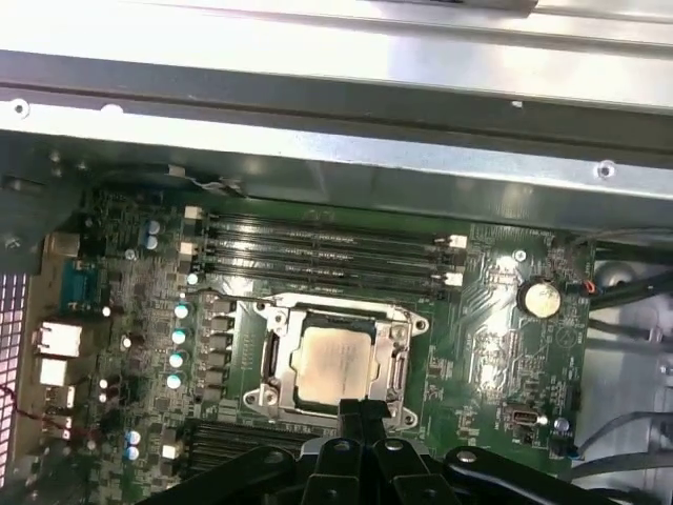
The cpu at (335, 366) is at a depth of 240mm.
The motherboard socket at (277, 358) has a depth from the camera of 245mm.
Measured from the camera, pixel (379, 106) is 96mm away.
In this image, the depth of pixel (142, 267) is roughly 253mm.
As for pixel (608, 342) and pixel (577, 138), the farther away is pixel (608, 342).
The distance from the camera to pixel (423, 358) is 246mm.
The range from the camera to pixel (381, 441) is 119mm.
